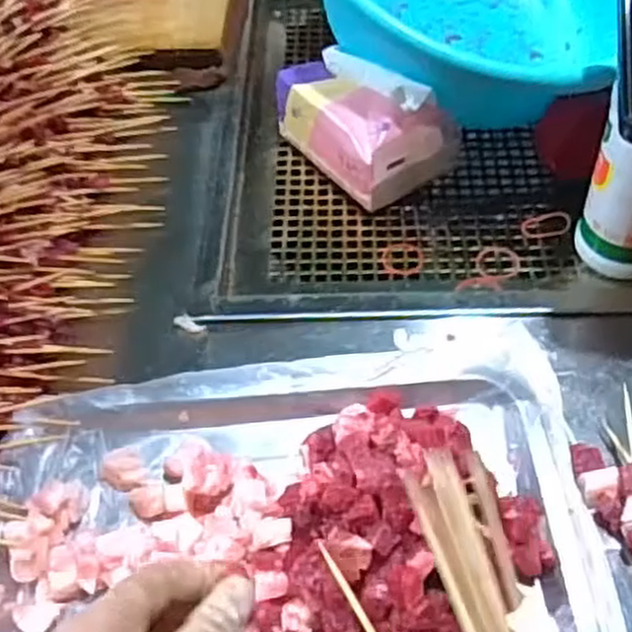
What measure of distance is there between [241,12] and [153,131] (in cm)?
16.7

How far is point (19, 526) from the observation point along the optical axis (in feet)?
1.310

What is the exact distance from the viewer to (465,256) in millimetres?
551

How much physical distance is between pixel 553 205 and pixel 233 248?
0.790 feet

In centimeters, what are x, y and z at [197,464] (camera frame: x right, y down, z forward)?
(-6.3, 8.0, 41.1)

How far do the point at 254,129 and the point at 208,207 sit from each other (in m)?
0.117

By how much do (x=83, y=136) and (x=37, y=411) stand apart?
228 millimetres

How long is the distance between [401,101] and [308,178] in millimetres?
99

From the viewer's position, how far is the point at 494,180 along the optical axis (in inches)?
23.64

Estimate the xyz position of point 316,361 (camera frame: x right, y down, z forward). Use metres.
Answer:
(0.000, 0.027, 0.453)

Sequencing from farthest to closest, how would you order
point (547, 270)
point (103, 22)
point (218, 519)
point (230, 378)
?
point (103, 22), point (547, 270), point (230, 378), point (218, 519)

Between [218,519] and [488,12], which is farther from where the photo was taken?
[488,12]

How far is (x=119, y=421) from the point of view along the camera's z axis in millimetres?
445

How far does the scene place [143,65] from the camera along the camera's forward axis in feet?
2.082

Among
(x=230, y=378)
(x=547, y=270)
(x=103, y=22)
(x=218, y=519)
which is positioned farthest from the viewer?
(x=103, y=22)

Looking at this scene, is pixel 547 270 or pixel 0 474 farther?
pixel 547 270

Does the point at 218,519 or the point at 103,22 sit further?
the point at 103,22

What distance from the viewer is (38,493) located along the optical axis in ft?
1.375

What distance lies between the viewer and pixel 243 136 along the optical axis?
634 millimetres

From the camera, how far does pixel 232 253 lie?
0.561 metres

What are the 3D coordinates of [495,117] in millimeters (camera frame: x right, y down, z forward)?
(134, -148, 576)

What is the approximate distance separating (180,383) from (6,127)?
23.0cm

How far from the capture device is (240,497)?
0.410 m
